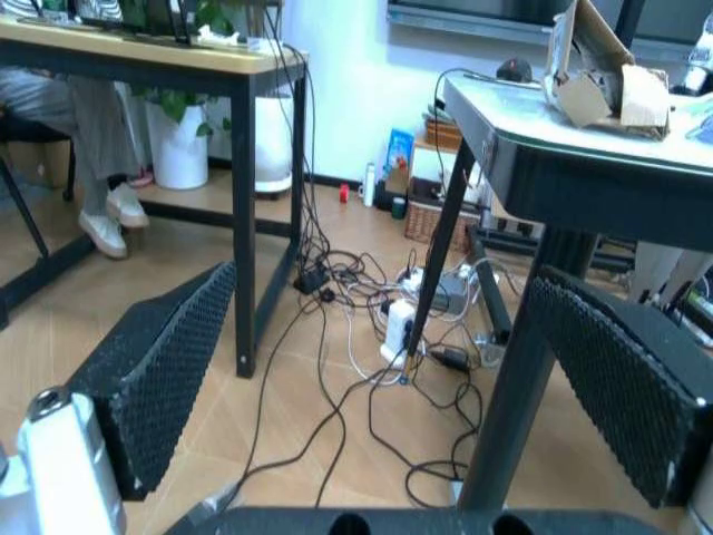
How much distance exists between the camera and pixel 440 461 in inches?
40.31

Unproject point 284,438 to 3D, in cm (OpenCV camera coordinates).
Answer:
(-20.5, 35.8, 102.5)

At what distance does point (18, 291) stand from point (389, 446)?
1327mm

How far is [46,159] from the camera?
2.112 metres

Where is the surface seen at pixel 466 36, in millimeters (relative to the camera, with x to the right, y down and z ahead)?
(710, -1141, 2341)

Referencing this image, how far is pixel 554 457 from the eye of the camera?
1.089m

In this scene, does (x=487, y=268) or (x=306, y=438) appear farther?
(x=487, y=268)

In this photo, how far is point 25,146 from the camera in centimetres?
208.0

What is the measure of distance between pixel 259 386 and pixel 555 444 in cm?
94.5

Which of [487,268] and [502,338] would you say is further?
[487,268]

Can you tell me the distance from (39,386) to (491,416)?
1.277 meters

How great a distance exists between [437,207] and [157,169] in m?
1.787

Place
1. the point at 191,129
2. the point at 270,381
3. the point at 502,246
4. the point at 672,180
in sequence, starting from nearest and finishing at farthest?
the point at 672,180, the point at 270,381, the point at 502,246, the point at 191,129

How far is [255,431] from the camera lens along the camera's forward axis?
103.0 cm

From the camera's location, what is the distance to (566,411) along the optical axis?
1247 millimetres

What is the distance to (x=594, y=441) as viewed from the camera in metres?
1.156

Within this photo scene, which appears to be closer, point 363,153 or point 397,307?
point 397,307

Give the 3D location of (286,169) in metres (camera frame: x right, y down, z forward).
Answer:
(-0.471, -0.508, 2.434)

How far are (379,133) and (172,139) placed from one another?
136.9 cm

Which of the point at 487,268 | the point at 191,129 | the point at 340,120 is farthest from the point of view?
the point at 340,120

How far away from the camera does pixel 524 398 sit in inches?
14.60

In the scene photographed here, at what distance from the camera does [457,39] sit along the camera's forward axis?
235.5 centimetres

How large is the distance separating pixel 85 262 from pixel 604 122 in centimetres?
189.6
